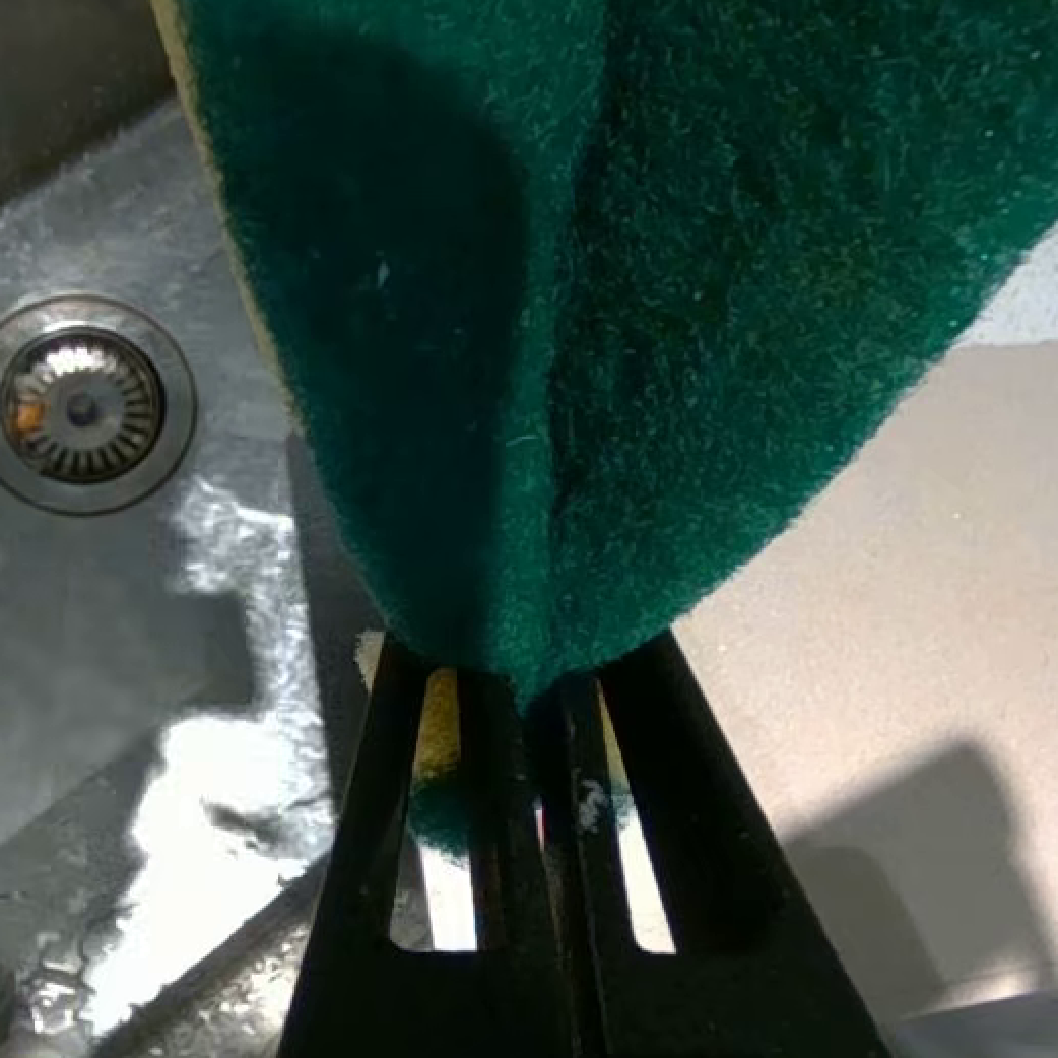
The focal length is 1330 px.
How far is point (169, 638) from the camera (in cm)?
69.3
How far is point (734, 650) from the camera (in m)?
0.49
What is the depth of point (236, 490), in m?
0.71
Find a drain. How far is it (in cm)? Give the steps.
Pixel: (78, 386)
Edge pixels: (81, 297), (81, 512)
Apparent size = 512 − 297 = 215 px
Physical size ≈ 11.7 cm
Distance = focal length × physical size ÷ apparent size = 1330 × 11.7 ÷ 215 = 72.4 cm
